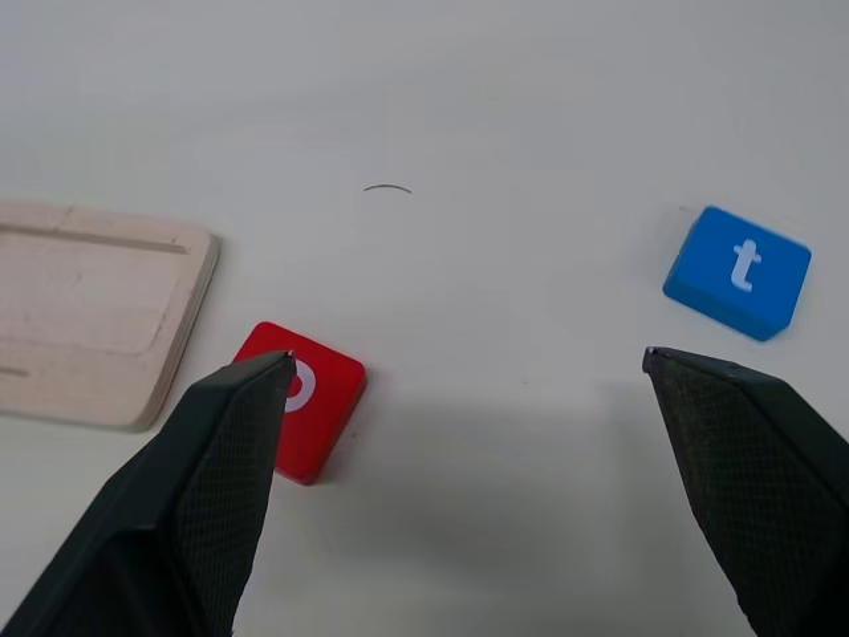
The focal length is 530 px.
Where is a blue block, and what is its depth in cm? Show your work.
Pixel: (738, 272)
Edges: (684, 246), (796, 300)
Span in the image = √((796 − 684)² + (300 − 246)²) = 124 px
Real span ≈ 3.1 cm
Depth = focal length × real span / span in the image = 530 × 3.1 / 124 = 13.2 cm
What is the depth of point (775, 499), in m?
0.067
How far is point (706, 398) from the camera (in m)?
0.083
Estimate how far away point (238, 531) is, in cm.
7.3
